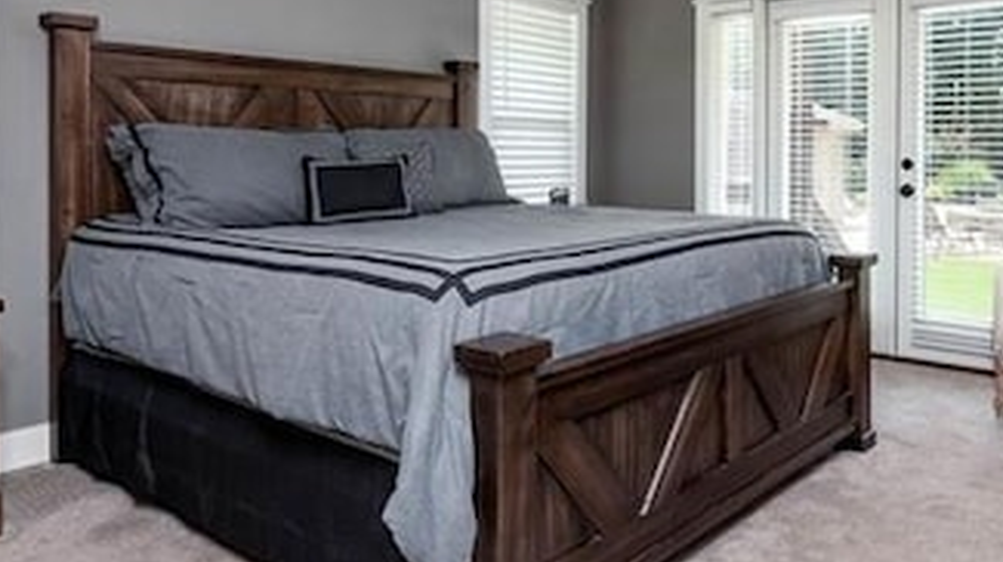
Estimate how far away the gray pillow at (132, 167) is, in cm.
335.2
